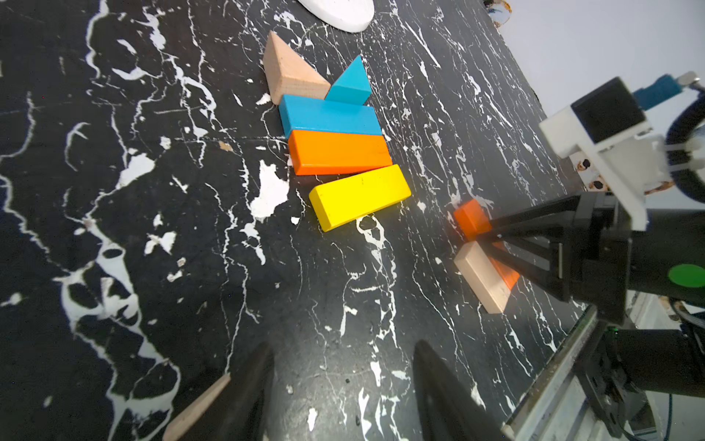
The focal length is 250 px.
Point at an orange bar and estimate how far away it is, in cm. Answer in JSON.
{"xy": [324, 153], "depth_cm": 18.9}
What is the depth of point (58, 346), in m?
0.104
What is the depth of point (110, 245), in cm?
12.2
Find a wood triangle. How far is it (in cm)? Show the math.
Position in the image: (292, 77)
Opposite edges: (270, 94), (302, 58)
Size in the image = sqrt((302 - 270)^2 + (94 - 58)^2) = 48 px
Physical size: about 3.5 cm
Depth = focal length * physical size / size in the image = 250 * 3.5 / 48 = 18.2 cm
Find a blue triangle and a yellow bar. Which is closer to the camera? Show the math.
Blue triangle: pixel (351, 90), depth: about 20.7 cm
Yellow bar: pixel (343, 199), depth: about 18.3 cm
Compare the depths: 18.3 < 20.7
Answer: yellow bar
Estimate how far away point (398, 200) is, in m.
0.210
